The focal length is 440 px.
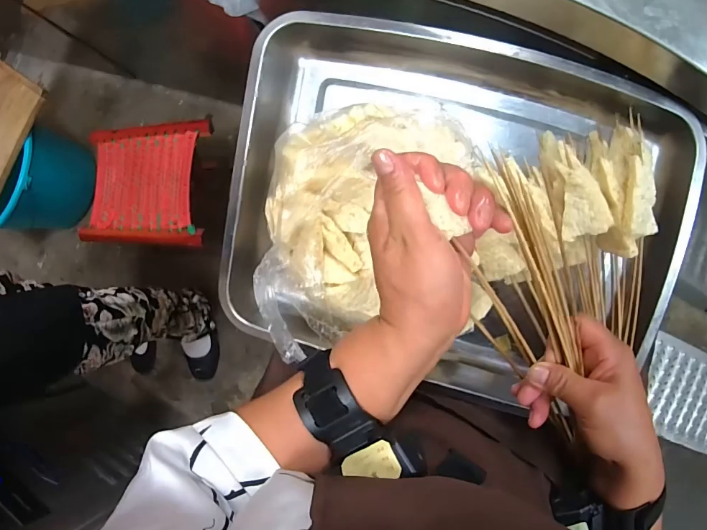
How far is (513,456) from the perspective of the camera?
309 millimetres

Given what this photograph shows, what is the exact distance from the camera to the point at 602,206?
0.941 ft

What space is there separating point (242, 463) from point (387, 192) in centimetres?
18.9

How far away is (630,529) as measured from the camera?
0.25 meters

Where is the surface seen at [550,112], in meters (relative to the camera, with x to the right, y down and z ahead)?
(0.172, -0.128, 0.337)

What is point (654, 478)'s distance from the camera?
0.800 feet

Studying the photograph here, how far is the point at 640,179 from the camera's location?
274mm

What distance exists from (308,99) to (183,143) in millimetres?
500

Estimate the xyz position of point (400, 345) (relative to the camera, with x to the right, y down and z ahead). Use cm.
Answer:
(2.7, 4.6, 25.2)

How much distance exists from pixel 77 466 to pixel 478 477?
713 millimetres

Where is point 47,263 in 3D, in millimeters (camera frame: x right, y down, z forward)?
(-978, -3, 1179)

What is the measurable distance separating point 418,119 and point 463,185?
0.13 metres

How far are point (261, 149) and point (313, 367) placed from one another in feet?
0.67

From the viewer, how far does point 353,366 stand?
0.26 metres

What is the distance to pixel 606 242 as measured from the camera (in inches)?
12.12

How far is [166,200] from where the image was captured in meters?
0.79

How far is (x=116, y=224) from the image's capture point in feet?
2.65
